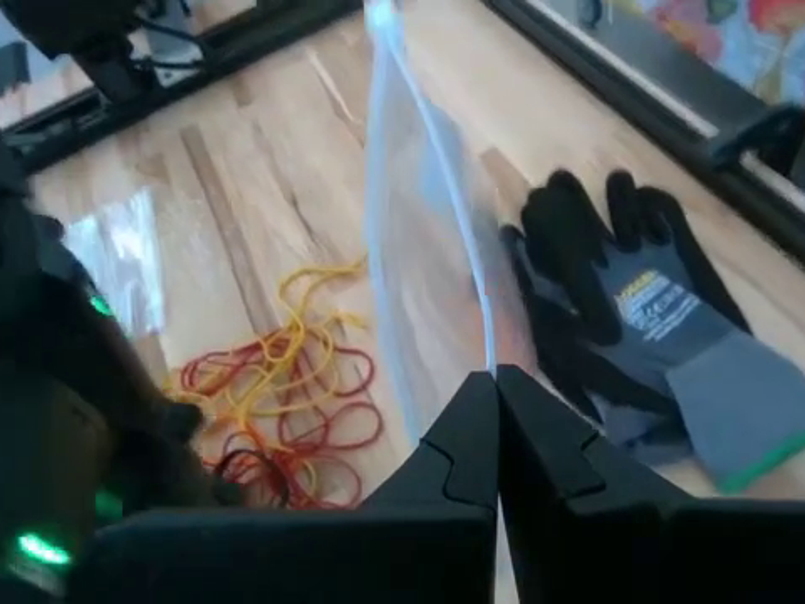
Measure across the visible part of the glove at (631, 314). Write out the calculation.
Actual size ~ 21.2 cm
Opposite edges: (535, 191), (752, 468)
Apparent size = sqrt((752 - 535)**2 + (468 - 191)**2) = 352 px
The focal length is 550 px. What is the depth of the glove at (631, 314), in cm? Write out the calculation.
Depth = focal length * actual size / apparent size = 550 * 21.2 / 352 = 33.1 cm
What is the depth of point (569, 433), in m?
0.074
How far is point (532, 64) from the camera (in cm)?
49.4
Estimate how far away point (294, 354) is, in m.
0.380
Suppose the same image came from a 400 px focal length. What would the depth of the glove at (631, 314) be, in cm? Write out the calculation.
Depth = focal length * actual size / apparent size = 400 * 21.2 / 352 = 24.1 cm
